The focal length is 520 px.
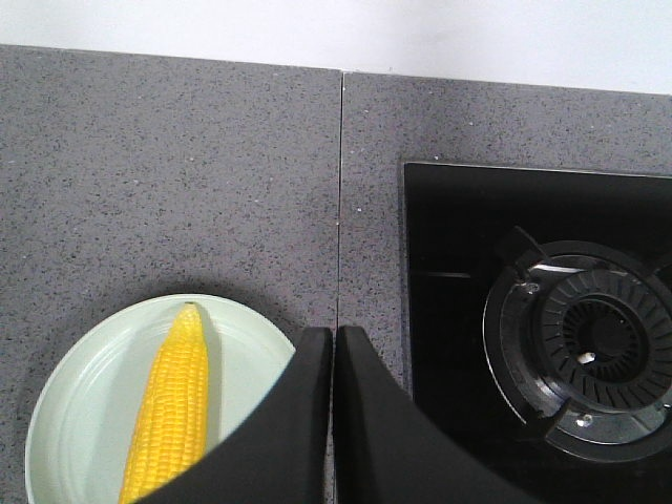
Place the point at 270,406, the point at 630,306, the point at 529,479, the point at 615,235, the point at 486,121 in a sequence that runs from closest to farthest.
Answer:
1. the point at 270,406
2. the point at 529,479
3. the point at 630,306
4. the point at 615,235
5. the point at 486,121

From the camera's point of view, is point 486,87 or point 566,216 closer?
point 566,216

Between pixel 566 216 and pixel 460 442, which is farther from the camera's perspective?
pixel 566 216

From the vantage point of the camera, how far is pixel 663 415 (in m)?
0.401

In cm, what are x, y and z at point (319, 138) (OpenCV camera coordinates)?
(-1.4, -9.3, 48.8)

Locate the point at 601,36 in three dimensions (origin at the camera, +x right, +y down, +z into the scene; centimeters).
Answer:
(24.7, -18.6, 48.2)

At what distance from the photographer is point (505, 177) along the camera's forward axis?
49.0 cm

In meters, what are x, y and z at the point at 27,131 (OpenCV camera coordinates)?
(-0.273, -0.094, 0.465)

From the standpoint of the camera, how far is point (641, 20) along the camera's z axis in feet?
1.525

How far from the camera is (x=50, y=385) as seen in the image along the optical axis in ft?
1.201

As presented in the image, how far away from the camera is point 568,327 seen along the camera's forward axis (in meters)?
0.406

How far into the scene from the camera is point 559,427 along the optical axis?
0.389 metres

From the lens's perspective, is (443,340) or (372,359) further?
(443,340)

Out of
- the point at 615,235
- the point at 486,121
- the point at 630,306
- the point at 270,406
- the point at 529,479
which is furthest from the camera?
the point at 486,121

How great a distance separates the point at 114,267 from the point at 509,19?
1.323 feet

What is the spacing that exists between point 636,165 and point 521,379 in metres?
0.260

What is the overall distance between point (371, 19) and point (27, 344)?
0.391 m

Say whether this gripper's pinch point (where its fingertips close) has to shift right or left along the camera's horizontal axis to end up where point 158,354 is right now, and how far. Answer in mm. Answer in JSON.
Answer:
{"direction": "left", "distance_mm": 126}

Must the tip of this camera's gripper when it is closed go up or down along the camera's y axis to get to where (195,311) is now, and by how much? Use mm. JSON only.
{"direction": "down", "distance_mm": 27}

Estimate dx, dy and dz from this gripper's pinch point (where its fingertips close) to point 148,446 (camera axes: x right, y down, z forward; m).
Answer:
(-0.120, 0.106, 0.216)

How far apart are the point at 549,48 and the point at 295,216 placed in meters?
0.293

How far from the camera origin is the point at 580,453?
38.6 cm

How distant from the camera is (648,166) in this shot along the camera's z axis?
51.0cm

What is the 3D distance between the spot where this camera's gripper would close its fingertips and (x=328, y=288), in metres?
0.308

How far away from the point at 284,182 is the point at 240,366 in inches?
6.59

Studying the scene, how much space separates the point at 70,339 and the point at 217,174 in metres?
0.177

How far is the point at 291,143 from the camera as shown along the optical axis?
48.3 cm
